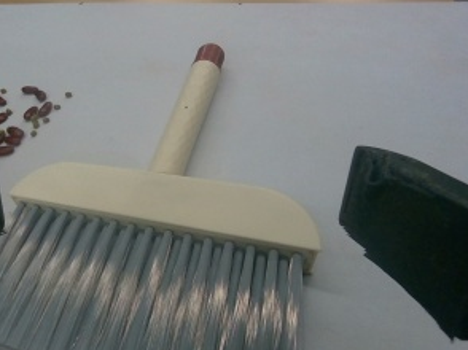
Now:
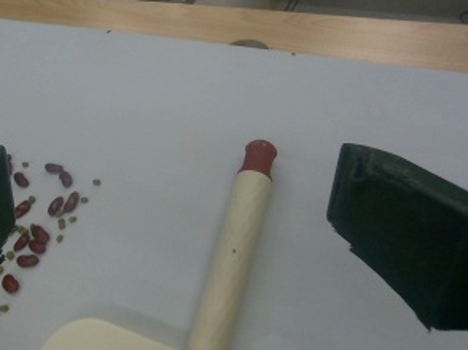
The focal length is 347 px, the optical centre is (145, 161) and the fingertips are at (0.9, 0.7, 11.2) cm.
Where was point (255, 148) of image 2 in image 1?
[205, 48]
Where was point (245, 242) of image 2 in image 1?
[197, 102]
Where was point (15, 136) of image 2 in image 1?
out of view
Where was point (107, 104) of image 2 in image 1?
[78, 46]
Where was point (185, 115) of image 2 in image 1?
[147, 46]
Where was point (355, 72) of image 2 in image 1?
[293, 9]
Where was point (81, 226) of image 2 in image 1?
[54, 123]
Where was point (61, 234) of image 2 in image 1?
[35, 131]
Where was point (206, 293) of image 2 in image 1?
[163, 140]
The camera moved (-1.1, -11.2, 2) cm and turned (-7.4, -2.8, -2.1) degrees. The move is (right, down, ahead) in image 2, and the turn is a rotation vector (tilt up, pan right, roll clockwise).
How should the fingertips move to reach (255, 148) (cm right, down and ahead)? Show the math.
Same point in image 1: (205, 48)
Lens distortion: small
With the camera's turn undone = (205, 48) rotated by (7.4, 2.8, 2.1) degrees = (232, -3)
Shift in y = -3 - 148 = -151 px
Pixels from centre = -3 - 161 = -164 px
Depth = (focal length * move down - pixels from centre * move ahead) / shift = (347 * (-11.2) - (-164) * 2) / (-151) = (-3886.4 - (-328)) / (-151) = -3558.4 / (-151) = 23.6 cm
Right of the camera = (x - centre x) * depth / focal length = (255 - 145) * 23.6 / 347 = 7.5 cm
Down from the camera = (y - centre y) * depth / focal length = (148 - 161) * 23.6 / 347 = -0.9 cm
From the fingertips = (right, down, depth) - fingertips = (7.5, -0.9, 23.6) - (0.9, 0.7, 11.2) = (6.6, -1.6, 12.4) cm
Between the fingers? no
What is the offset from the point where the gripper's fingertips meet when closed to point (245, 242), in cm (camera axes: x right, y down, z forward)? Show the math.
Same point in image 1: (197, 102)
Lens distortion: small
With the camera's turn undone = (197, 102) rotated by (7.4, 2.8, 2.1) degrees = (219, 56)
Shift in y = 56 - 242 = -186 px
Pixels from centre = 56 - 161 = -105 px
Depth = (focal length * move down - pixels from centre * move ahead) / shift = (347 * (-11.2) - (-105) * 2) / (-186) = (-3886.4 - (-210)) / (-186) = -3676.4 / (-186) = 19.8 cm
Right of the camera = (x - centre x) * depth / focal length = (245 - 145) * 19.8 / 347 = 5.7 cm
Down from the camera = (y - centre y) * depth / focal length = (242 - 161) * 19.8 / 347 = 4.6 cm
From the fingertips = (right, down, depth) - fingertips = (5.7, 4.6, 19.8) - (0.9, 0.7, 11.2) = (4.8, 3.9, 8.6) cm
Between the fingers? no
